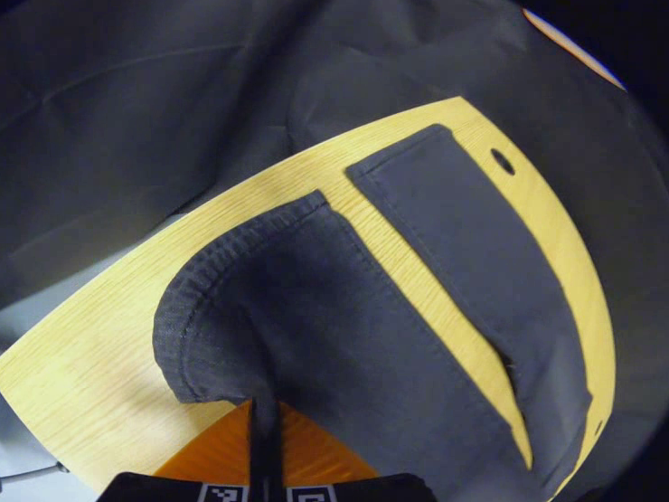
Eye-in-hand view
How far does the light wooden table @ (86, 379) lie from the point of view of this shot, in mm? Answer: 99
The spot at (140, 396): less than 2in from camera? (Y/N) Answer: N
